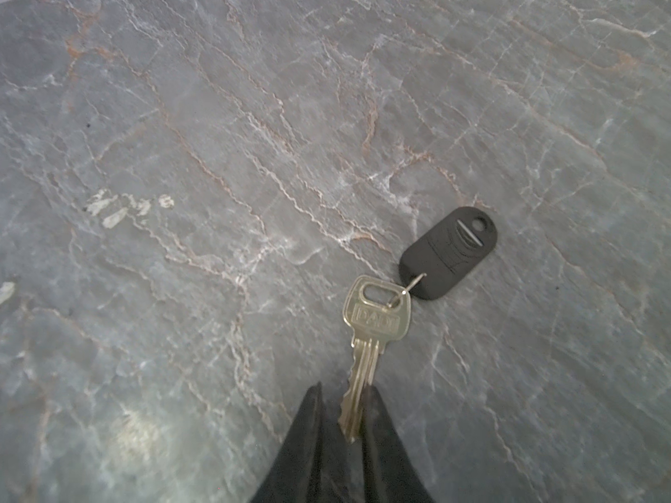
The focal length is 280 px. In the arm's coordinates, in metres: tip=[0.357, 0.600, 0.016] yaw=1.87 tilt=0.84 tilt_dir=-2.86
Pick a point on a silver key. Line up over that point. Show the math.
Silver key: pixel (372, 321)
Going straight down, the gripper lands at: (337, 400)
Offset right in the picture: about 0.013 m
Offset up in the picture: about 0.025 m
Picture right, in the arm's axes = (cos(yaw), sin(yaw)) = (cos(1.87), sin(1.87)) = (-0.295, 0.956)
Picture up, in the arm's axes = (-sin(yaw), cos(yaw)) = (-0.956, -0.295)
Move = offset right * picture right + offset up * picture up = 0.013 * (-0.295, 0.956) + 0.025 * (-0.956, -0.295) = (-0.028, 0.005) m
New position = tip + move = (0.357, 0.600) + (-0.028, 0.005) = (0.329, 0.605) m
Length of the move = sqrt((-0.028)^2 + 0.005^2) = 0.028 m
Lined up already (within 0.02 m)? 0.028 >= 0.02, so no
